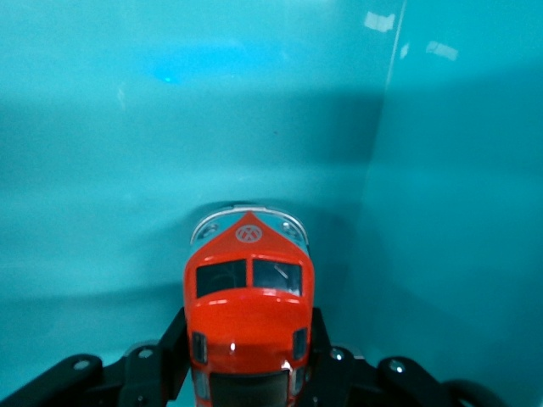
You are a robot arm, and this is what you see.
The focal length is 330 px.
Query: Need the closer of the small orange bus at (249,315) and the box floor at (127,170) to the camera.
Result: The small orange bus
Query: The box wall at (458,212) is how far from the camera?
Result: 11.9 cm
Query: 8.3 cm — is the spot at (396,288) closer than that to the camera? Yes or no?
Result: No
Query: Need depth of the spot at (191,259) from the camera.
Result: 12.1 cm
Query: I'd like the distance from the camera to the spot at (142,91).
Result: 12.8 cm
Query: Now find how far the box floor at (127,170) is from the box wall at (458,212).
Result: 13.2 cm
